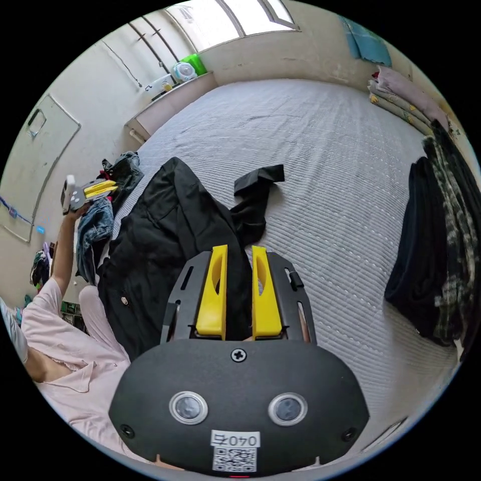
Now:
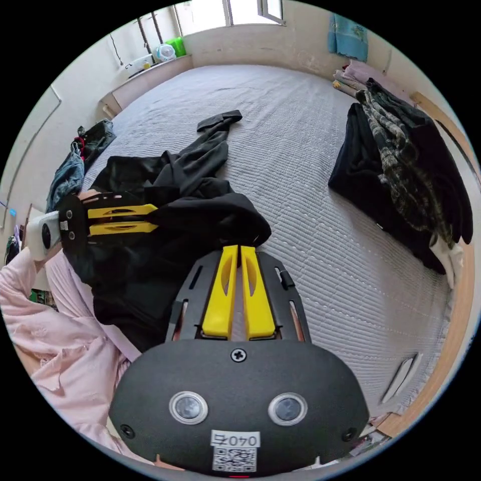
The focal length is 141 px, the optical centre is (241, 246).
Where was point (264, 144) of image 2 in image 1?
[353, 225]
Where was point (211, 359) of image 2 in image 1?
on the gripper
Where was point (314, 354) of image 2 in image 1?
on the gripper
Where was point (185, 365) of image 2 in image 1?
on the gripper
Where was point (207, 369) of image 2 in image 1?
on the gripper
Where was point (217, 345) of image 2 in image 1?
on the gripper
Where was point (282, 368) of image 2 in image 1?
on the gripper
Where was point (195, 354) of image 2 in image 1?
on the gripper
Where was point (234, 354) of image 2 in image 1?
on the gripper
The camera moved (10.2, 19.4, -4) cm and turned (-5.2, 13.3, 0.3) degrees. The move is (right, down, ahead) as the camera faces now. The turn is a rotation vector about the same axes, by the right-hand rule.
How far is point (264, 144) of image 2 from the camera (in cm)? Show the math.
In image 1: (353, 225)
Lens distortion: too large to triangulate
Depth by eye ~ 29.9 cm
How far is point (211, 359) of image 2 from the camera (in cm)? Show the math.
In image 1: it moves with the camera, so can't triangulate
Depth by eye ~ 4.3 cm
